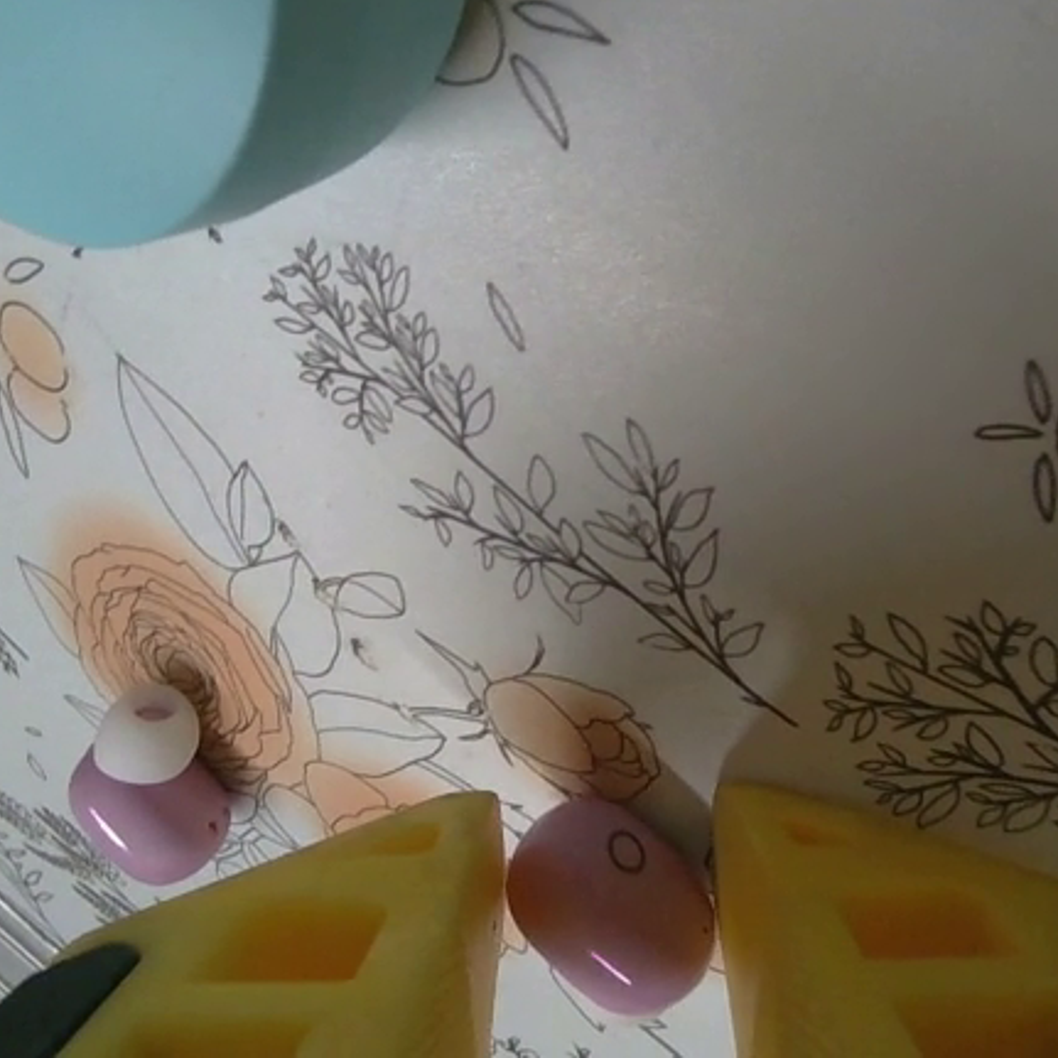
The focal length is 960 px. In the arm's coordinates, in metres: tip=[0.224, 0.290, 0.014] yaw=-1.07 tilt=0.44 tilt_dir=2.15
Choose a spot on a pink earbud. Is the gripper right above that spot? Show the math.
Pink earbud: pixel (610, 914)
Spot straight below the gripper: (610, 833)
Gap right in the image ≈ 0.003 m
Gap up in the image ≈ -0.004 m
Image right, in the arm's axes = (cos(yaw), sin(yaw)) = (cos(-1.07), sin(-1.07)) = (0.480, -0.877)
Image up, in the arm's axes = (-sin(yaw), cos(yaw)) = (0.877, 0.480)
Move = gap right · image right + gap up · image up = 0.003 · (0.480, -0.877) + (-0.004) · (0.877, 0.480) = (-0.002, -0.005) m
Target = tip + move = (0.224, 0.290) + (-0.002, -0.005) = (0.222, 0.285) m
Length of the move = √((-0.002)² + (-0.005)²) = 0.005 m
Lined up (within 0.02 m)? 0.005 < 0.02, so yes
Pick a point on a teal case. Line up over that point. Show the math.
Teal case: pixel (104, 28)
Spot straight below the gripper: (610, 833)
Gap right in the image ≈ -0.019 m
Gap up in the image ≈ 0.072 m
Image right, in the arm's axes = (cos(yaw), sin(yaw)) = (cos(-1.07), sin(-1.07)) = (0.480, -0.877)
Image up, in the arm's axes = (-sin(yaw), cos(yaw)) = (0.877, 0.480)
Move = gap right · image right + gap up · image up = -0.019 · (0.480, -0.877) + 0.072 · (0.877, 0.480) = (0.054, 0.051) m
Target = tip + move = (0.224, 0.290) + (0.054, 0.051) = (0.278, 0.341) m
Length of the move = √(0.054² + 0.051²) = 0.074 m
Lined up to begin with (within 0.02 m)? 0.074 ≥ 0.02, so no
